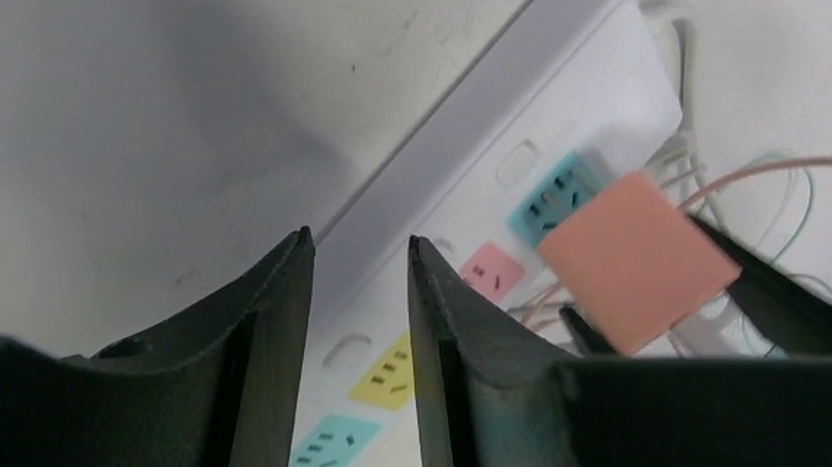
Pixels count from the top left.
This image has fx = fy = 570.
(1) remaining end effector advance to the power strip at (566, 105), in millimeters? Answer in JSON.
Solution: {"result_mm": 50}
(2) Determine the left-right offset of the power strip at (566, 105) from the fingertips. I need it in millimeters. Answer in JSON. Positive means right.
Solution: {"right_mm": 63}
